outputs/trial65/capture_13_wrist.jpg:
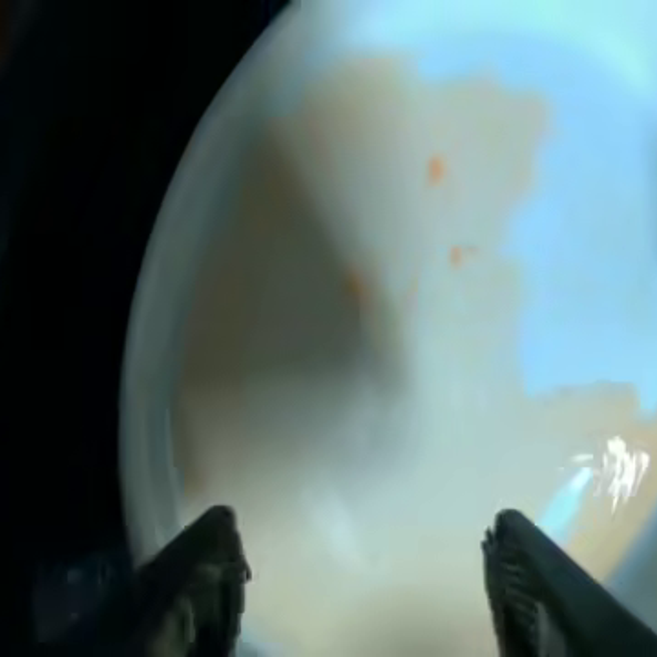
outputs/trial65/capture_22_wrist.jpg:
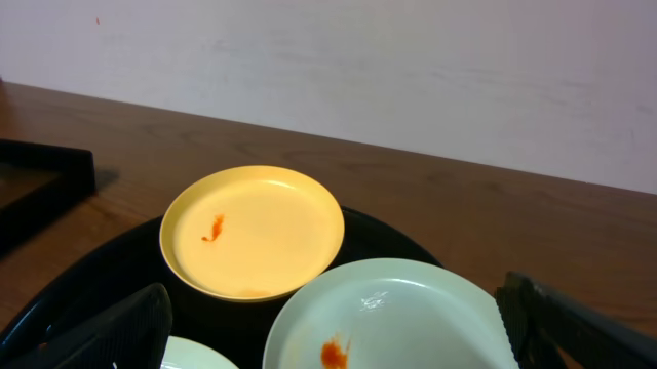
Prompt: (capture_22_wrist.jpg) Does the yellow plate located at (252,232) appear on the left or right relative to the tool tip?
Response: It's left for the yellow plate located at (252,232).

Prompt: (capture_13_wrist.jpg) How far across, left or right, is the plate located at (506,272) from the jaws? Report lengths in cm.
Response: That's 3.4 centimeters to the right.

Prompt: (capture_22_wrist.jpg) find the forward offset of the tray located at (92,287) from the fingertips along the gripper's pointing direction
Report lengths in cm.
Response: Roughly 15.4 centimeters ahead of the tips.

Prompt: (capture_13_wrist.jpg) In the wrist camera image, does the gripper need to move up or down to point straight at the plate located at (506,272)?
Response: Should be up.

